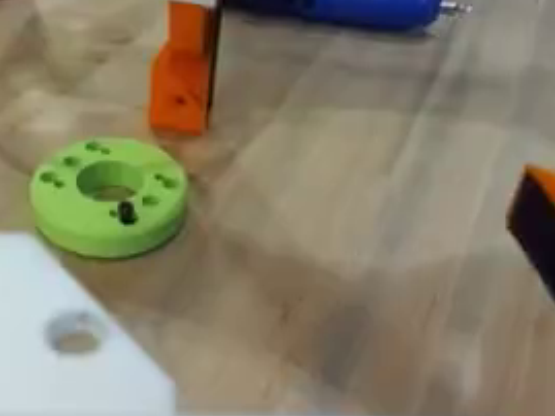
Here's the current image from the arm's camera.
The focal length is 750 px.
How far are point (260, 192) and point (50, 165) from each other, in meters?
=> 0.126 meters
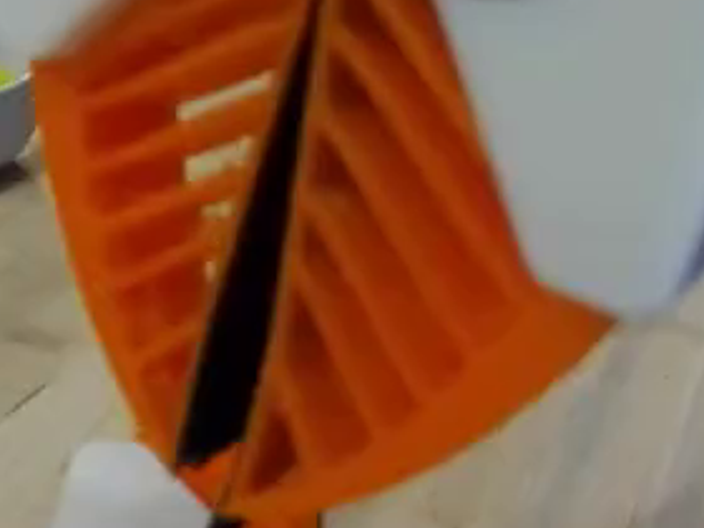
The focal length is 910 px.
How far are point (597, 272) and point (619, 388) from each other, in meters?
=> 0.387 meters
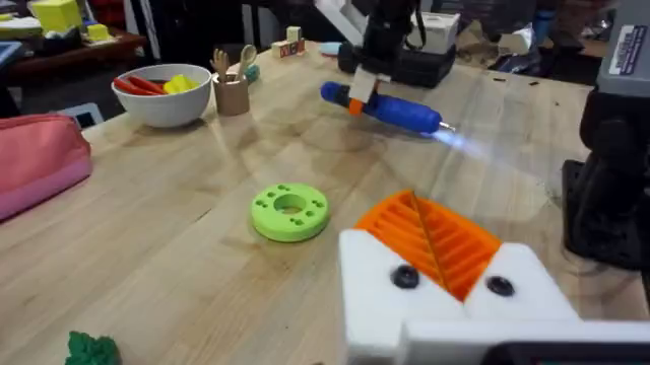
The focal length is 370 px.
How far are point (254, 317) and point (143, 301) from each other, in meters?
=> 0.105 meters
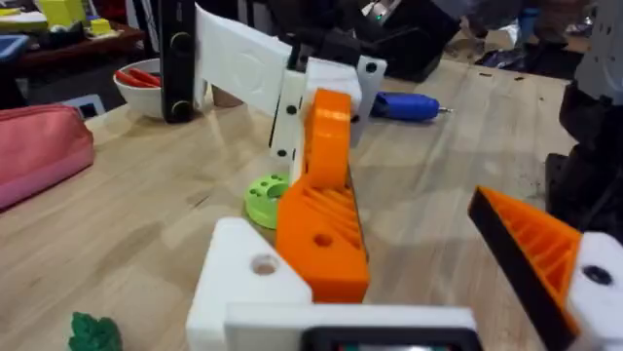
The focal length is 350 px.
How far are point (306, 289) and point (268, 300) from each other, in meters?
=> 0.016 meters
